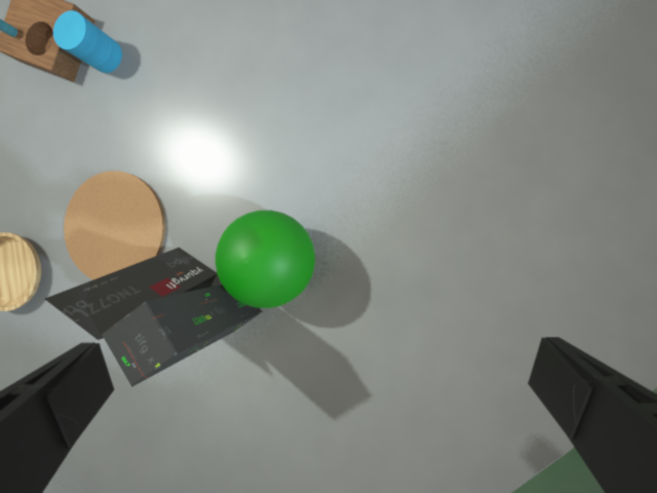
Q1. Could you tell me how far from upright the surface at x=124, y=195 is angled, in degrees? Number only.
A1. 90

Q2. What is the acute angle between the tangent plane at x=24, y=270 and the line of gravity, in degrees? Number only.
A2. 90

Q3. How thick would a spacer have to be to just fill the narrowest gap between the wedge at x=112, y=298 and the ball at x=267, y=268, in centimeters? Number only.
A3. 3

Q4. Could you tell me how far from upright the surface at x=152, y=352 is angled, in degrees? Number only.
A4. 90

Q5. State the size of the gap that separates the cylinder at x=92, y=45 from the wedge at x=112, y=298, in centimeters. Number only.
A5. 17

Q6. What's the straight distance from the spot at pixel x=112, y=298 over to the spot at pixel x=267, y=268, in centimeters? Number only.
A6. 10

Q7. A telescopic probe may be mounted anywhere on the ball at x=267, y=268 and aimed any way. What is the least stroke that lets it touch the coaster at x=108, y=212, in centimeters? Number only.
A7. 7

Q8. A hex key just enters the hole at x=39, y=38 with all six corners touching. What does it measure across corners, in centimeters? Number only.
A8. 3

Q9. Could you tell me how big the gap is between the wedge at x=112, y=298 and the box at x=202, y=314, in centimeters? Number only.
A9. 1

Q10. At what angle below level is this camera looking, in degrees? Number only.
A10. 80

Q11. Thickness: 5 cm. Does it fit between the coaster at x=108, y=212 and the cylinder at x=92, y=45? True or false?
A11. true

